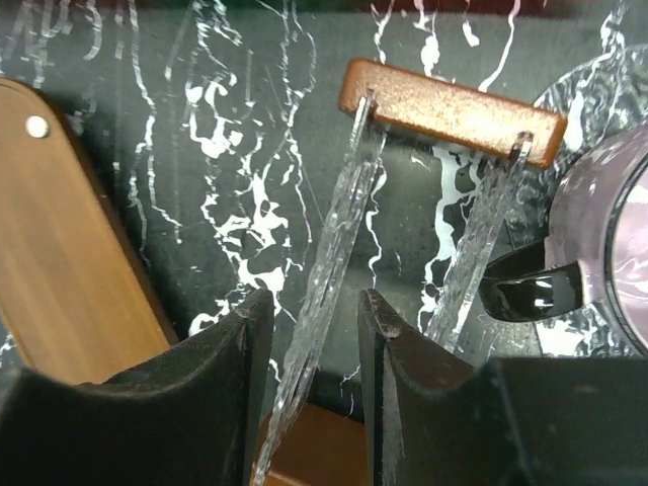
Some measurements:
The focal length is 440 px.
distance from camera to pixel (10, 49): 0.270 meters
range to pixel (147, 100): 0.252 meters
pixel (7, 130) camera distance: 0.248 meters
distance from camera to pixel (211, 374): 0.079 meters
